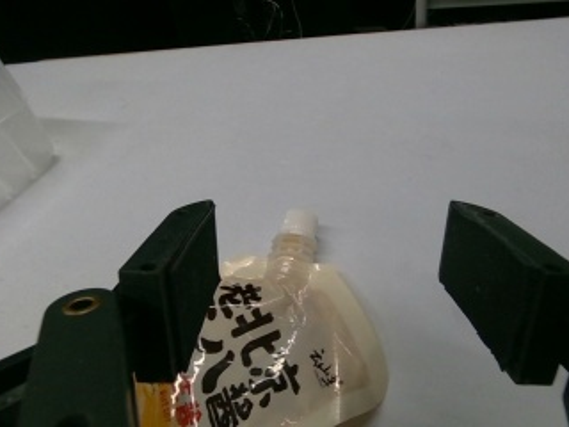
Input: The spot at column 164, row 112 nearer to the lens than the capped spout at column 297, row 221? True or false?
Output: false
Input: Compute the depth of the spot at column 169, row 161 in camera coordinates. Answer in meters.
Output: 0.29 meters
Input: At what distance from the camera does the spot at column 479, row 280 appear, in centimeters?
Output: 9 centimeters
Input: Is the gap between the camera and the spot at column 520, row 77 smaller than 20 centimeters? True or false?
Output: false
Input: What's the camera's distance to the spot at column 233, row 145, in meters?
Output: 0.28 meters
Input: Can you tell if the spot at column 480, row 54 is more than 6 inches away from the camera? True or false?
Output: true
